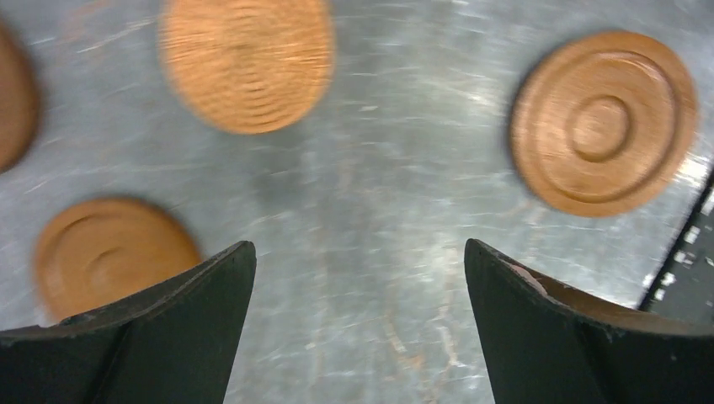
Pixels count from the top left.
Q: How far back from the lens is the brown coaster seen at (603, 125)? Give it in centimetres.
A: 22.2 centimetres
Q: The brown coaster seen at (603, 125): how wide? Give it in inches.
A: 4.5 inches
